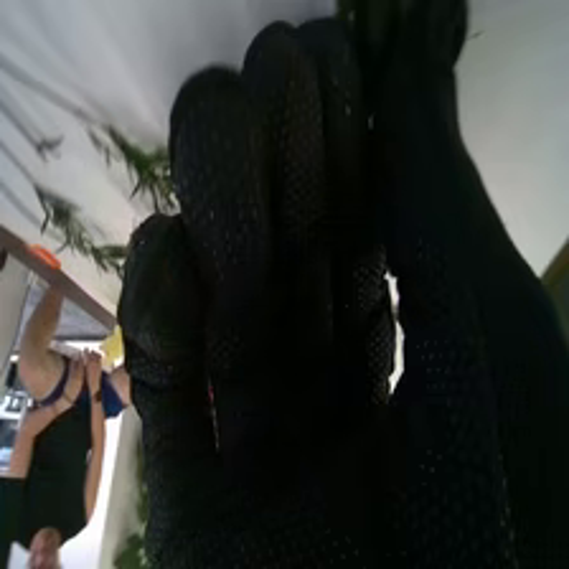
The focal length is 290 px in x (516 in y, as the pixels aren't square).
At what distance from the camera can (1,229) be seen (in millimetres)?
172

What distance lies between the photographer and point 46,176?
137mm

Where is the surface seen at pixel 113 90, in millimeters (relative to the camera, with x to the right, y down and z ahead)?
(-63, -39, 103)

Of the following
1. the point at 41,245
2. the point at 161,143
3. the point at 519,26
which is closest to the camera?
the point at 519,26

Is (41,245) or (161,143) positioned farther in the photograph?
(41,245)

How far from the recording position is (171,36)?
90 mm

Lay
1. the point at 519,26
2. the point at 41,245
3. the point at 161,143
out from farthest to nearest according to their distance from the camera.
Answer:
the point at 41,245 → the point at 161,143 → the point at 519,26

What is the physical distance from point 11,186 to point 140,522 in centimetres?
291.0

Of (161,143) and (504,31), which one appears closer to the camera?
(504,31)

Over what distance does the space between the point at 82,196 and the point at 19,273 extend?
2151mm

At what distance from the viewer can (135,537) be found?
2491 millimetres

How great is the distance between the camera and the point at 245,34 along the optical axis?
0.087 metres

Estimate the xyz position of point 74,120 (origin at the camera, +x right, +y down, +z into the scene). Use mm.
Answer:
(-85, -36, 114)

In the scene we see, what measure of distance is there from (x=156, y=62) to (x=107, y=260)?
11.8 centimetres

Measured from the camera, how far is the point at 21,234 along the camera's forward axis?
0.570ft

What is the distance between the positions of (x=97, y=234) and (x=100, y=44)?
91 millimetres

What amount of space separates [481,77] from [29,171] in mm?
191

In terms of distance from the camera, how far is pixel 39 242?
17.7cm

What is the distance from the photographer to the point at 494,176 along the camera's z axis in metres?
0.118

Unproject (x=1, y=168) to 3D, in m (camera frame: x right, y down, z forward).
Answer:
(-0.136, -0.031, 0.136)

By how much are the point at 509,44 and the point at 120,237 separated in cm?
18.3

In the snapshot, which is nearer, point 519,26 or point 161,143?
point 519,26

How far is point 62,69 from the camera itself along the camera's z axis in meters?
0.100
